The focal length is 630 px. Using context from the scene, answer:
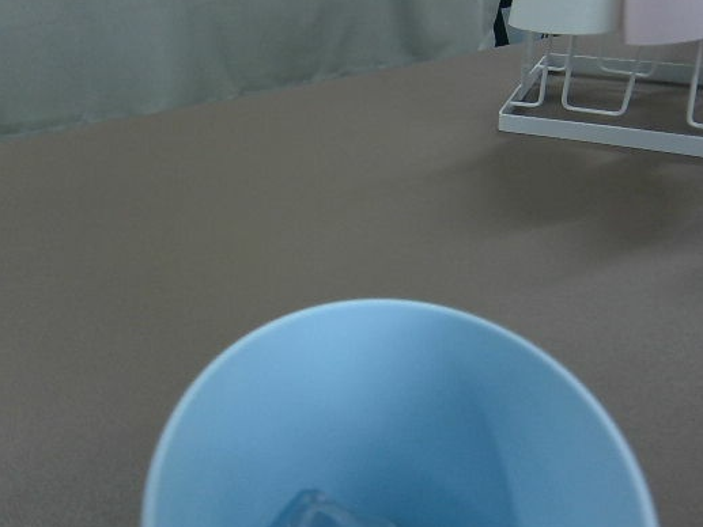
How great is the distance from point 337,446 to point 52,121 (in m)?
1.113

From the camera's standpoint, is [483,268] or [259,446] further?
[483,268]

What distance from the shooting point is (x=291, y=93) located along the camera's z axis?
59.2 cm

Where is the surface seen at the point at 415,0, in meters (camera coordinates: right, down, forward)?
(0.113, -0.466, 1.121)

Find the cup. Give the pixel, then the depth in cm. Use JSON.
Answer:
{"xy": [434, 404], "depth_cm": 15.8}

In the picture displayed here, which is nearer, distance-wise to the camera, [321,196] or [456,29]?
[321,196]

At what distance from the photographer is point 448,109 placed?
1.743 ft

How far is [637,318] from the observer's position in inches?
12.53

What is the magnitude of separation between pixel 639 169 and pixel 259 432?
36.6cm

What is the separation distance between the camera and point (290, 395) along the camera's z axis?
15.2cm

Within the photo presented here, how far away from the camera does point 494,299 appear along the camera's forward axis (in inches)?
13.35

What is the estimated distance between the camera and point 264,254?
0.392 m

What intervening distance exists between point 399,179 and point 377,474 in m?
0.302

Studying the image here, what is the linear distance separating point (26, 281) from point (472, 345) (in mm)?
340

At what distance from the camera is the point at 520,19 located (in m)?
0.428

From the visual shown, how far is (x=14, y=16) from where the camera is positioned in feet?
3.275

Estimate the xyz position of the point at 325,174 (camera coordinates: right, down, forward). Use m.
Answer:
(-0.019, -0.066, 0.464)

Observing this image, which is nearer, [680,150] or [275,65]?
[680,150]
